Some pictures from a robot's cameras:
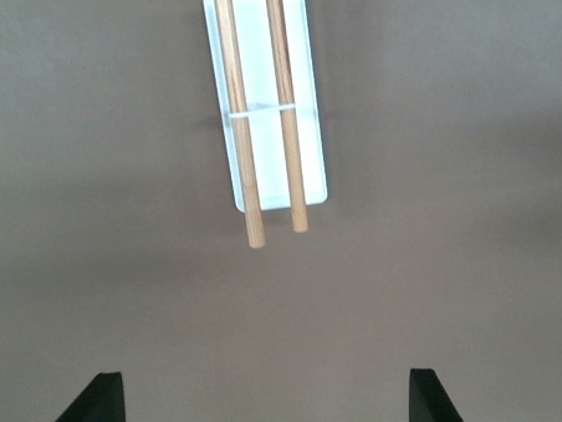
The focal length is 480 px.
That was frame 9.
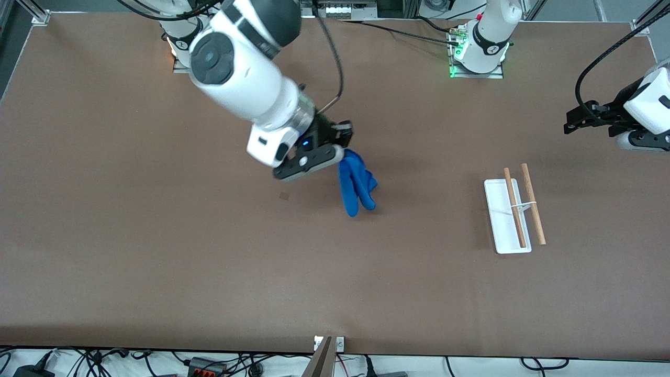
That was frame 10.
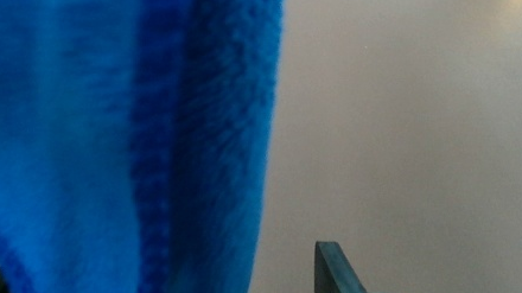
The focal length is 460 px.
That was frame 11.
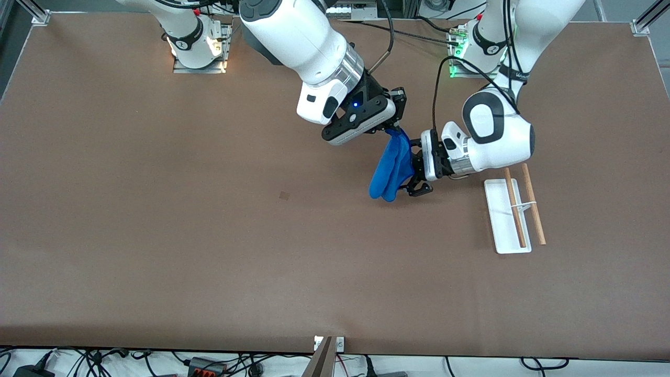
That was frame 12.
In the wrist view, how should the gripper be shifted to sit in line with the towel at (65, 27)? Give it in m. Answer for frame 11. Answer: The move is 0.033 metres to the left and 0.080 metres up.
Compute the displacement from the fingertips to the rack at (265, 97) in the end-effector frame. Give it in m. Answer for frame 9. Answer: 0.026 metres to the left, 0.135 metres up and 0.351 metres forward in the hand's frame.
